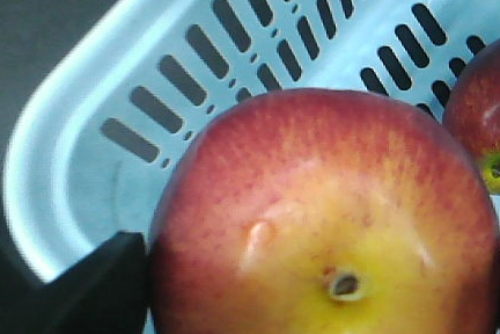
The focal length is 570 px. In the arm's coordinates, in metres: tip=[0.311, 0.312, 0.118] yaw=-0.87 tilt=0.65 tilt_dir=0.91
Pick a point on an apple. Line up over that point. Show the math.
Apple: at (325, 261)
Spot straight below the gripper: (332, 277)
Offset right in the picture: about 0.001 m
Offset up in the picture: about 0.002 m
Picture right, in the arm's axes = (cos(yaw), sin(yaw)) = (cos(-0.87), sin(-0.87)) = (0.645, -0.764)
Picture up, in the arm's axes = (-sin(yaw), cos(yaw)) = (0.764, 0.645)
Move = offset right * picture right + offset up * picture up = 0.001 * (0.645, -0.764) + 0.002 * (0.764, 0.645) = (0.002, 0.001) m
Target = tip + move = (0.311, 0.312) + (0.002, 0.001) = (0.313, 0.313) m
Distance to move = sqrt(0.002^2 + 0.001^2) = 0.002 m
Lined up before moving (within 0.02 m)? 0.002 < 0.02, so yes
